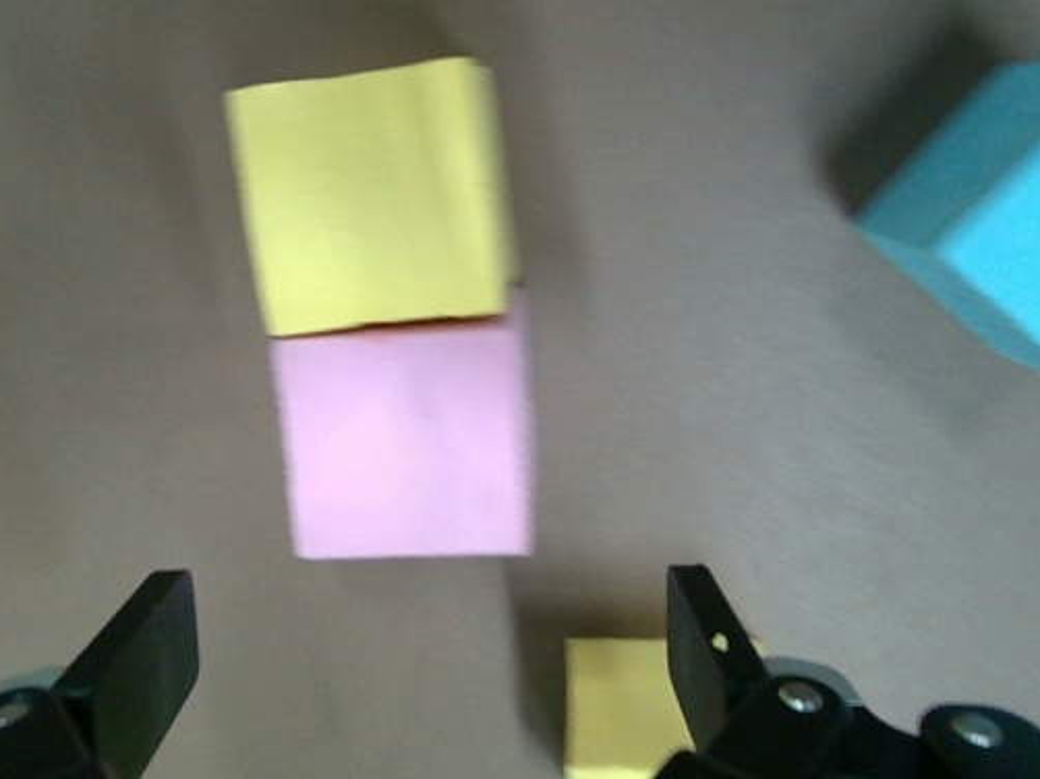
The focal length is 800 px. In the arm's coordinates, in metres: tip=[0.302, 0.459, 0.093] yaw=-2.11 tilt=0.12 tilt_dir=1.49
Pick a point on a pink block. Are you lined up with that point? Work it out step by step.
Pink block: pixel (405, 417)
Going straight down, the gripper lands at: (457, 497)
Error right in the image ≈ -0.012 m
Error up in the image ≈ 0.021 m
Image right, in the arm's axes = (cos(yaw), sin(yaw)) = (cos(-2.11), sin(-2.11)) = (-0.513, -0.858)
Image up, in the arm's axes = (-sin(yaw), cos(yaw)) = (0.858, -0.513)
Move = error right × image right + error up × image up = -0.012 × (-0.513, -0.858) + 0.021 × (0.858, -0.513) = (0.024, 0.000) m
Target = tip + move = (0.302, 0.459) + (0.024, 0.000) = (0.326, 0.459) m
Length of the move = √(0.024² + 0.000²) = 0.024 m
Lined up (within 0.02 m)? 0.024 ≥ 0.02, so no
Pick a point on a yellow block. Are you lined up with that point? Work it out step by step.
Yellow block: pixel (371, 168)
Going straight down, the gripper lands at: (457, 497)
Error right in the image ≈ -0.019 m
Error up in the image ≈ 0.082 m
Image right, in the arm's axes = (cos(yaw), sin(yaw)) = (cos(-2.11), sin(-2.11)) = (-0.513, -0.858)
Image up, in the arm's axes = (-sin(yaw), cos(yaw)) = (0.858, -0.513)
Move = error right × image right + error up × image up = -0.019 × (-0.513, -0.858) + 0.082 × (0.858, -0.513) = (0.080, -0.026) m
Target = tip + move = (0.302, 0.459) + (0.080, -0.026) = (0.382, 0.433) m
Length of the move = √(0.080² + (-0.026)²) = 0.084 m
Lined up (within 0.02 m)? 0.084 ≥ 0.02, so no
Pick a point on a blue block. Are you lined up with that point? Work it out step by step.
Blue block: pixel (1012, 218)
Going straight down, the gripper lands at: (457, 497)
Error right in the image ≈ 0.128 m
Error up in the image ≈ 0.069 m
Image right, in the arm's axes = (cos(yaw), sin(yaw)) = (cos(-2.11), sin(-2.11)) = (-0.513, -0.858)
Image up, in the arm's axes = (-sin(yaw), cos(yaw)) = (0.858, -0.513)
Move = error right × image right + error up × image up = 0.128 × (-0.513, -0.858) + 0.069 × (0.858, -0.513) = (-0.006, -0.145) m
Target = tip + move = (0.302, 0.459) + (-0.006, -0.145) = (0.296, 0.314) m
Length of the move = √((-0.006)² + (-0.145)²) = 0.145 m
Lined up (within 0.02 m)? 0.145 ≥ 0.02, so no
